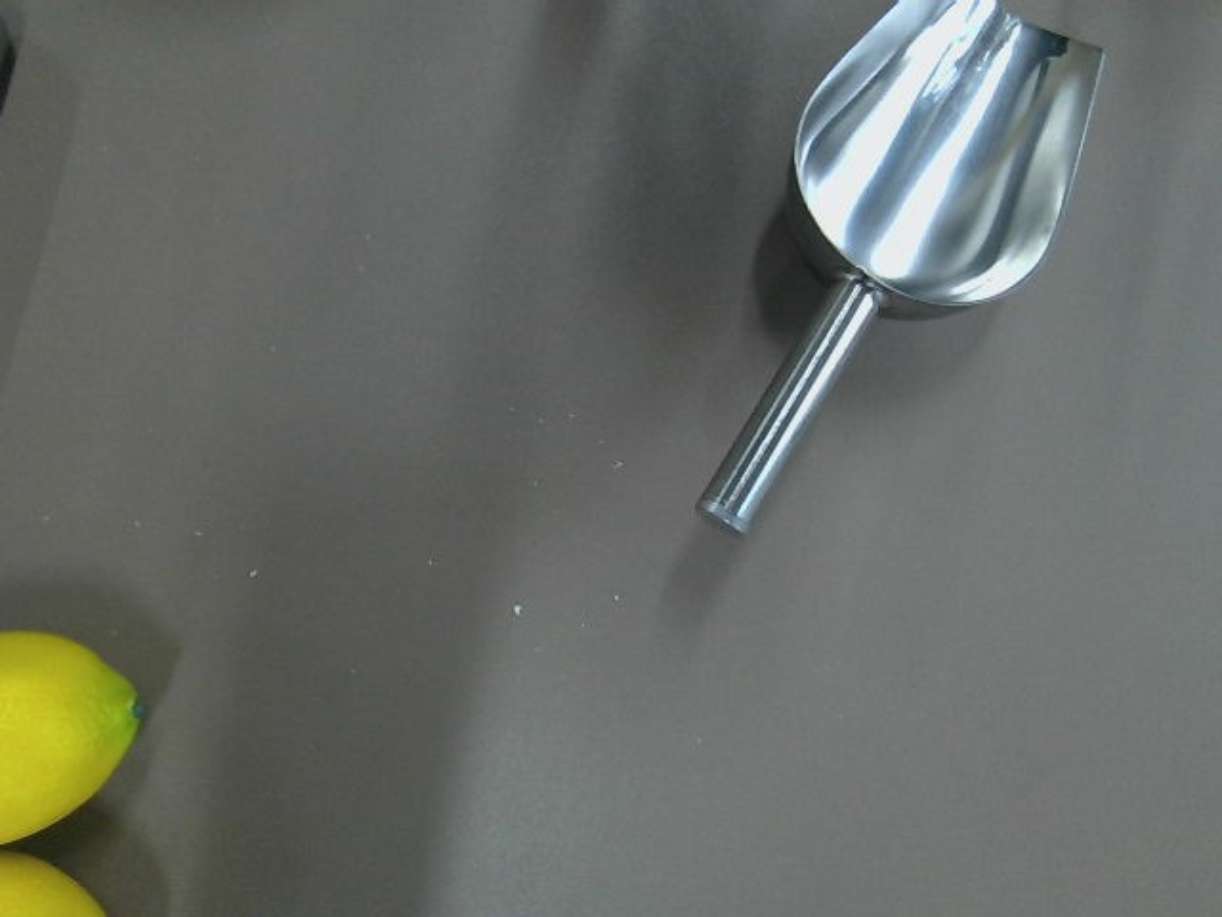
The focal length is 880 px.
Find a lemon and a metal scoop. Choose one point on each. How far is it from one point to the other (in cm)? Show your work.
Lemon: pixel (48, 736), depth ~ 27.4 cm
Metal scoop: pixel (936, 172), depth ~ 31.6 cm
Gap in the image plane ~ 34.7 cm
Depth gap = 31.6 - 27.4 = 4.2 cm
Distance = sqrt(gap in the image plane**2 + depth gap**2) = sqrt(34.7**2 + 4.2**2) = 35.0 cm
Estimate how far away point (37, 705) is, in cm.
27.4
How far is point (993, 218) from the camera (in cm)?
31.1
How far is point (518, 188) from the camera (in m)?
0.34
